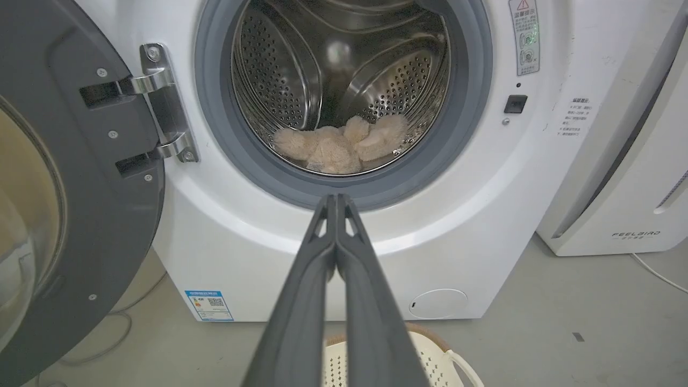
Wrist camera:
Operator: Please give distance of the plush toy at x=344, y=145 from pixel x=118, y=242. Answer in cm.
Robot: 36.2
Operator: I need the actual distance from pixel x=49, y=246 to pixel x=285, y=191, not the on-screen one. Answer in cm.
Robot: 25.6
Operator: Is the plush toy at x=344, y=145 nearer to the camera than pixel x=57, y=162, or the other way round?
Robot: pixel x=57, y=162
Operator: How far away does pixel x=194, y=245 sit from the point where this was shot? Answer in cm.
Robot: 41.9
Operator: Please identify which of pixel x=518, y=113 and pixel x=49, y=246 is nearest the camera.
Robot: pixel x=49, y=246
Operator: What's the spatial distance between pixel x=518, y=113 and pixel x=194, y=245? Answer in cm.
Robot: 50.3
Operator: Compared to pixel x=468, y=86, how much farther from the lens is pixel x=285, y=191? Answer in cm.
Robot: 8.4
